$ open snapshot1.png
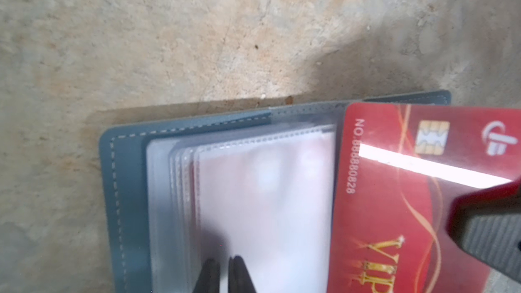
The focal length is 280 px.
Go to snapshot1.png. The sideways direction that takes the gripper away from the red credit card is left.
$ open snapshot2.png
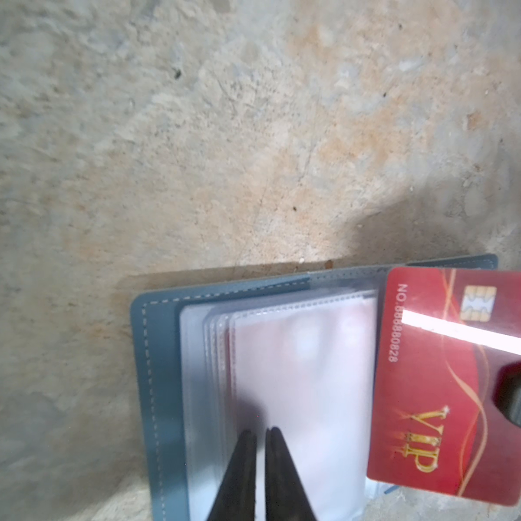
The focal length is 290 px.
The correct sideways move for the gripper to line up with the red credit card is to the right.
